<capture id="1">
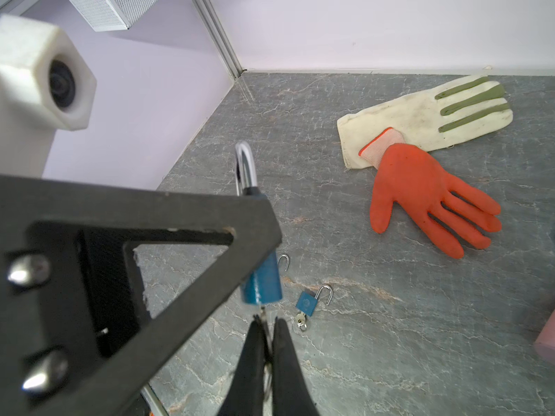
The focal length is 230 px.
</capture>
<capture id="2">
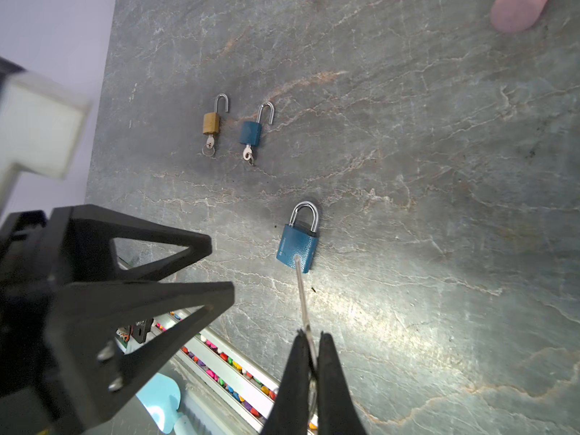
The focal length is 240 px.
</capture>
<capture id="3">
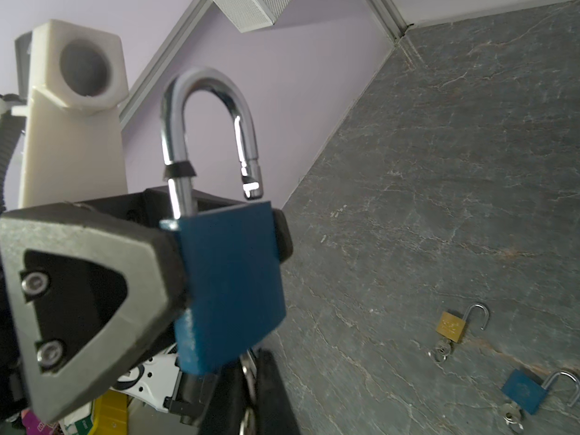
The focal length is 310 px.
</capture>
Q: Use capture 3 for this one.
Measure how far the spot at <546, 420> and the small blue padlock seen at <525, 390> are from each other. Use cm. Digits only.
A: 2.3
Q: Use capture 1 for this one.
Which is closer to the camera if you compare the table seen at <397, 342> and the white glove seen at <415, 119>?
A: table
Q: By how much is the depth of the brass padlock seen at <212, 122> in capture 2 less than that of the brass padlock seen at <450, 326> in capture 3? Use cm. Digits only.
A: 6.5
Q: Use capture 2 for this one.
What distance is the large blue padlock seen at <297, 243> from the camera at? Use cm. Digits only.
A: 23.6
